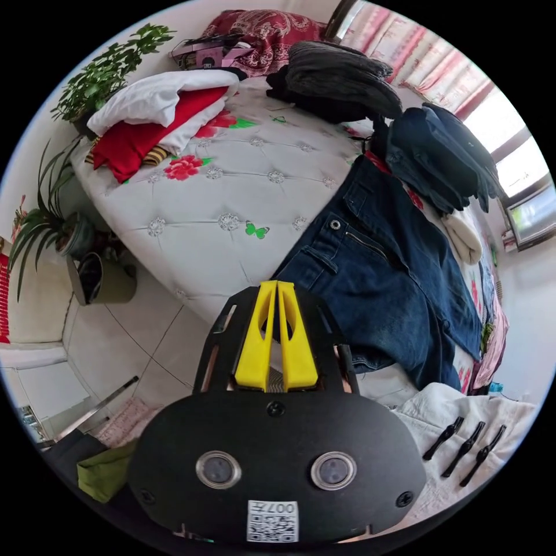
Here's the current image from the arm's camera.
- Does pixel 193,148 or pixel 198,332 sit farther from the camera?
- pixel 198,332
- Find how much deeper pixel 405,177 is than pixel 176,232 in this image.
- about 0.164 m
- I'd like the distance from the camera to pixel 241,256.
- about 0.239 m
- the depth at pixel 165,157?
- about 0.241 m
